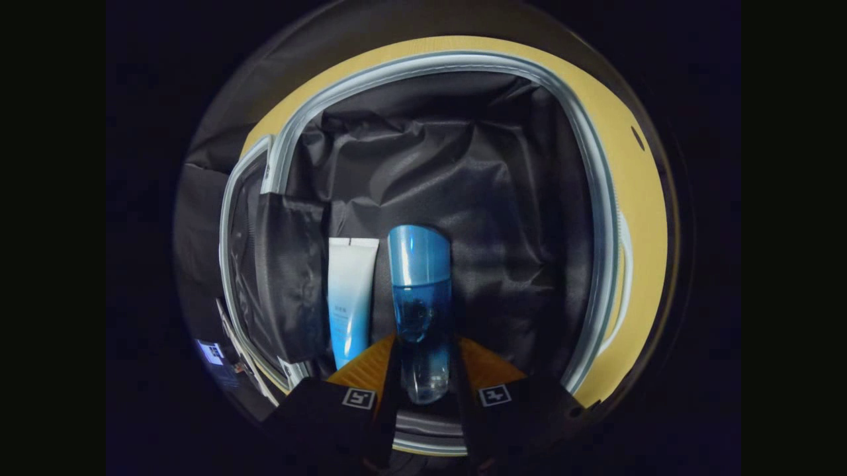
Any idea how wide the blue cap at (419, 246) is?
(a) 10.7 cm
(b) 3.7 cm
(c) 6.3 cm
b

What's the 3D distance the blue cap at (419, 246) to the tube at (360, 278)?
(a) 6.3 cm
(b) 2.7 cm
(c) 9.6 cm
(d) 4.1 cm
a

